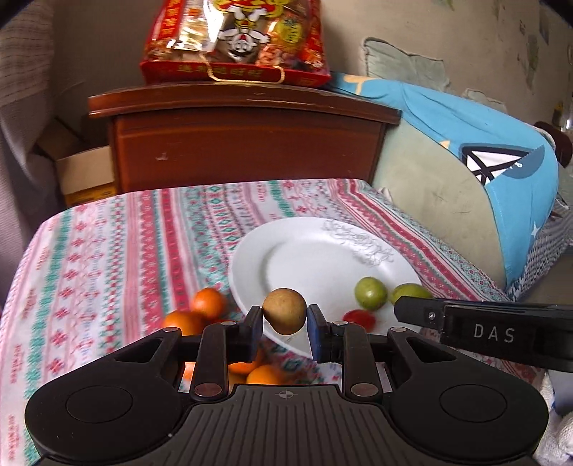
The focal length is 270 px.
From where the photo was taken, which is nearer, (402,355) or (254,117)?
(402,355)

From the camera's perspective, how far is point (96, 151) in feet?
1.184

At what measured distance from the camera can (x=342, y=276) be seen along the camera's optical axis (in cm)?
27.7

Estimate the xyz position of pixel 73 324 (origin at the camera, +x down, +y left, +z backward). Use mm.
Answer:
(68, 190, -173)

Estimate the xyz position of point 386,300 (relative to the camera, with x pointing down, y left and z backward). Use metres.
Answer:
(0.049, -0.092, -0.235)

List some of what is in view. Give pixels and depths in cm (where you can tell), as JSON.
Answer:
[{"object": "white plate", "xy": [315, 258], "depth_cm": 29.4}, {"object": "small red fruit", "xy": [359, 317]}, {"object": "red snack package", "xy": [236, 39], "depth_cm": 39.6}, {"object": "oranges", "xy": [208, 303], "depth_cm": 20.1}, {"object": "brown round fruit", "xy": [285, 311], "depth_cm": 15.0}, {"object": "dark wooden cabinet", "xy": [247, 143], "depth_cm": 35.7}]

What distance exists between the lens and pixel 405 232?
0.373 m

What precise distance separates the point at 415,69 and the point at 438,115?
476 mm

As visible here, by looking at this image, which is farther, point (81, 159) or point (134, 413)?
point (81, 159)

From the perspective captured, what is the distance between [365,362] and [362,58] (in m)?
0.737

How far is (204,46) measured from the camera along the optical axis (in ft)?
1.260

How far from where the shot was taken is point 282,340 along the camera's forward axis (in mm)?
192

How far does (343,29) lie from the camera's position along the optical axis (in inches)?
23.82

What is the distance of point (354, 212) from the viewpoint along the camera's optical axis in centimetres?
40.6

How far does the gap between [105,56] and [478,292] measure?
3.024 feet

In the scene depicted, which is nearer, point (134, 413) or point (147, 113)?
point (134, 413)

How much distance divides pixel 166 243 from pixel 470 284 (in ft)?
1.257

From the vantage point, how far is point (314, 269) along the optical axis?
279 millimetres
